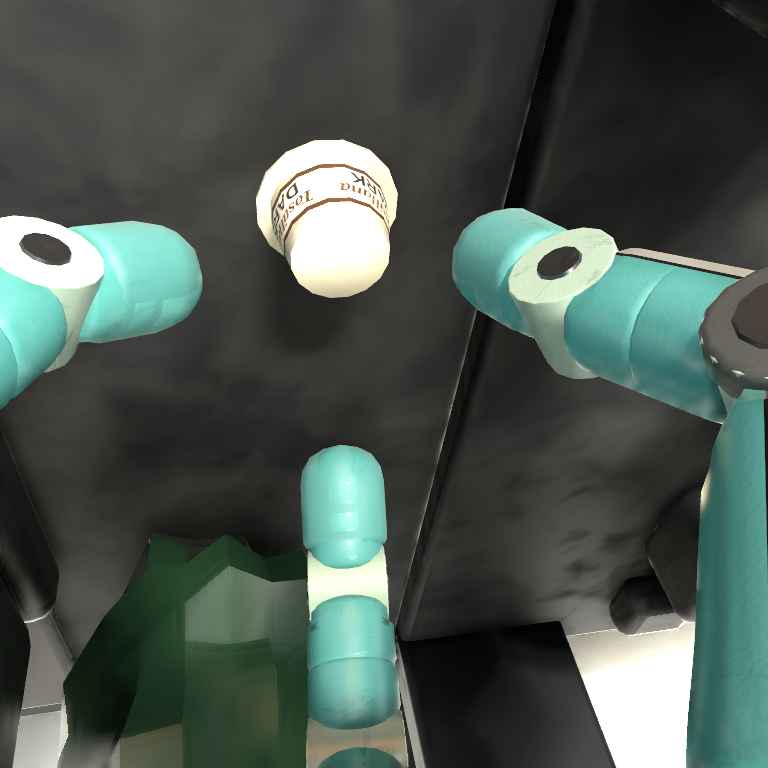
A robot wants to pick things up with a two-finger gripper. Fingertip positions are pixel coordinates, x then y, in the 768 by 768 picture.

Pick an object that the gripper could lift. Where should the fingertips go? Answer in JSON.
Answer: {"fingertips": [[233, 238], [423, 190]]}

